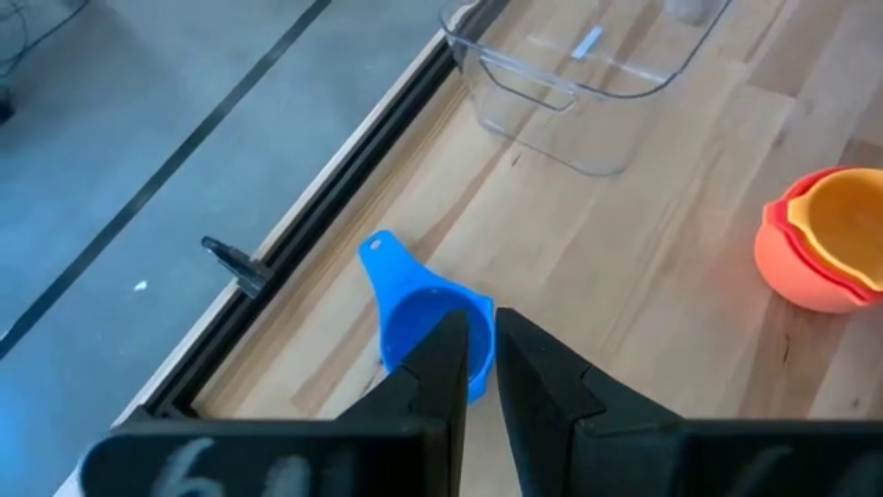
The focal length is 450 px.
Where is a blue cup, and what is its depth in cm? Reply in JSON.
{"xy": [415, 294], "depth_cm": 30.6}
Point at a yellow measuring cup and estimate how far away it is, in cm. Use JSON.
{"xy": [835, 213], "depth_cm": 27.0}
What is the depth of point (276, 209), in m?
1.45
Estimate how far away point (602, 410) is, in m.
0.06
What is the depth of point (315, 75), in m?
1.66
